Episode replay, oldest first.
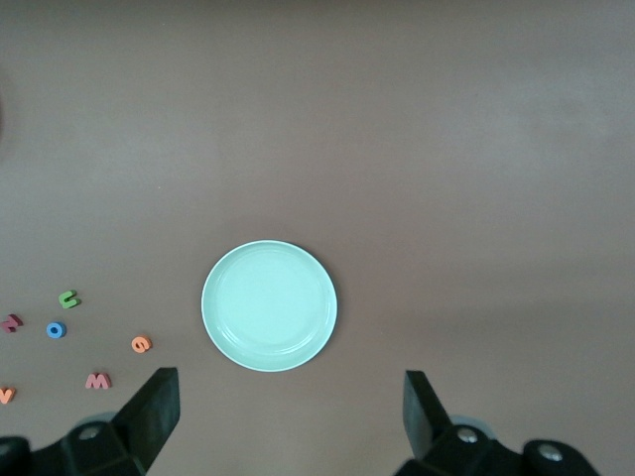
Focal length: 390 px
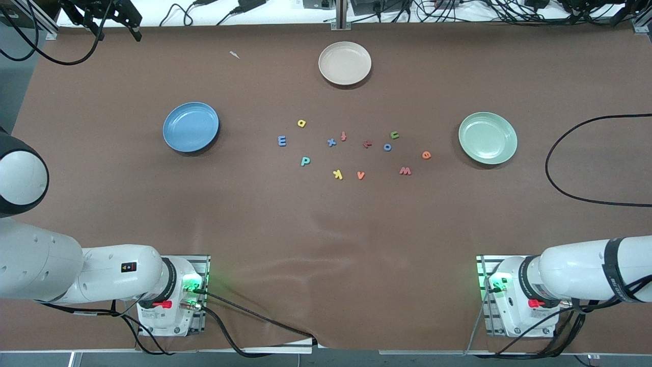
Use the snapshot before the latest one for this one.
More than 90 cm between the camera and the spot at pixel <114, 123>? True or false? False.
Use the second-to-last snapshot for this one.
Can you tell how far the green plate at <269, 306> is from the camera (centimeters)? 58.1
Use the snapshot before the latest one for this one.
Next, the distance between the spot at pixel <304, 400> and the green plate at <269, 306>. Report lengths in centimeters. 16.1
